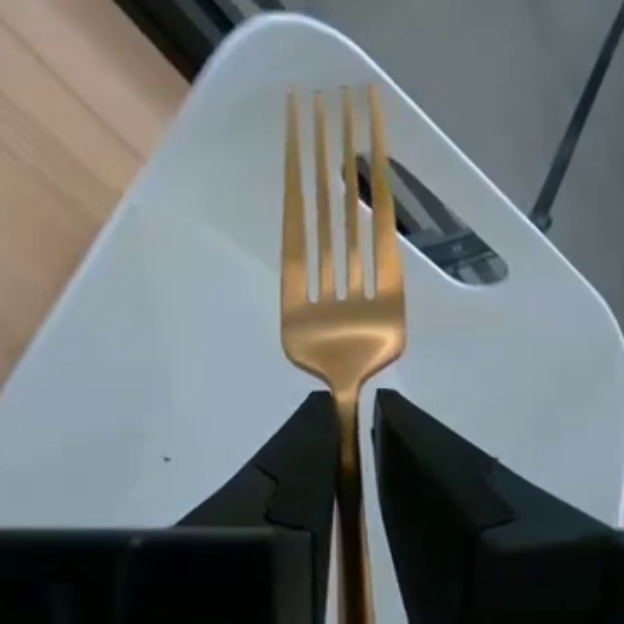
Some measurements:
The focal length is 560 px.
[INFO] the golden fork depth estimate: 109 millimetres.
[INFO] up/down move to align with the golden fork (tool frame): 14 millimetres up.
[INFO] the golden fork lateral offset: 4 millimetres left.
